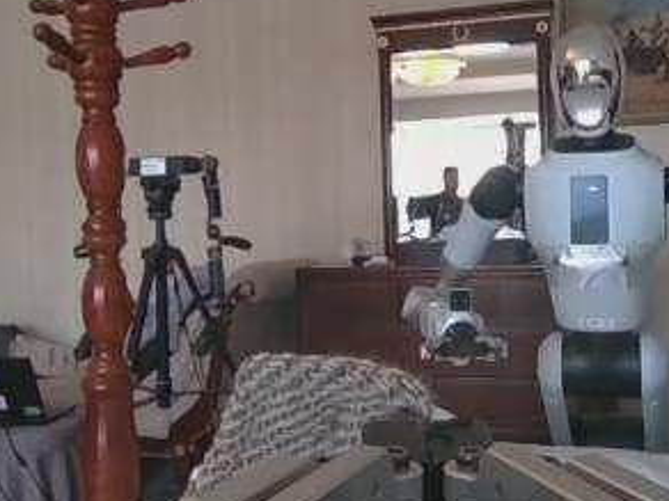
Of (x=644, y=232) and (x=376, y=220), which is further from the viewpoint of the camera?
(x=376, y=220)

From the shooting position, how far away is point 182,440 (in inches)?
129.92

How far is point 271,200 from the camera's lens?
3.952 metres

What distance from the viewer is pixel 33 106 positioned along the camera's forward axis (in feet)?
14.255

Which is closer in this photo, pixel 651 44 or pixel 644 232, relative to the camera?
pixel 644 232

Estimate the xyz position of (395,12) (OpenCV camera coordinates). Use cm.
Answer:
(25.5, -99.6, 372.5)

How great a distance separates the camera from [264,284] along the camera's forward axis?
3679 mm

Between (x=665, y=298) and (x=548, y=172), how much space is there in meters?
1.846

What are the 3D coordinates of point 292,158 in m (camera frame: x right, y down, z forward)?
(-0.180, -0.398, 3.910)

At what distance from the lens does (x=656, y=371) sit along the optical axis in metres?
1.859

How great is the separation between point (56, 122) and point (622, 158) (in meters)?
3.202

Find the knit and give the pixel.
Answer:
(305,401)

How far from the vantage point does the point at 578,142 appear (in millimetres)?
1796

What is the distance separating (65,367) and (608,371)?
284.1 cm

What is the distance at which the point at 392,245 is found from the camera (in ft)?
12.246

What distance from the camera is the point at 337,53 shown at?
3819mm

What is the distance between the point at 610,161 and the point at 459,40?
1958 mm
